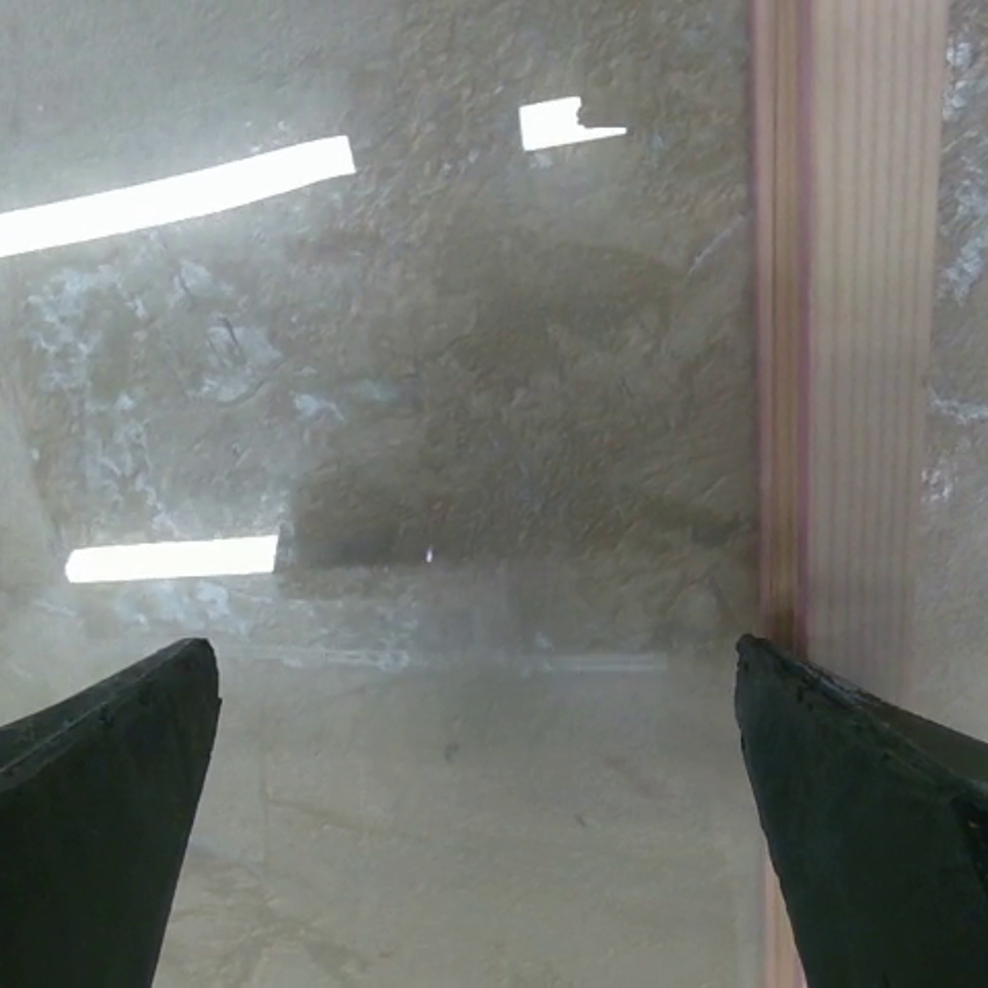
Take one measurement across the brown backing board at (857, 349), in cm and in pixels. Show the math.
True size ≈ 2.4 cm
Edge pixels: (758, 349), (927, 349)
Apparent size = 927 - 758 = 169 px
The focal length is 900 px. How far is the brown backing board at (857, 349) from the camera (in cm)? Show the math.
Depth = focal length * true size / apparent size = 900 * 2.4 / 169 = 12.8 cm
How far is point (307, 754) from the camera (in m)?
0.188
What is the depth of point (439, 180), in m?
0.137
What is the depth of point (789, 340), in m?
0.137
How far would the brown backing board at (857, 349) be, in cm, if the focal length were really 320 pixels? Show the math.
Depth = focal length * true size / apparent size = 320 * 2.4 / 169 = 4.5 cm
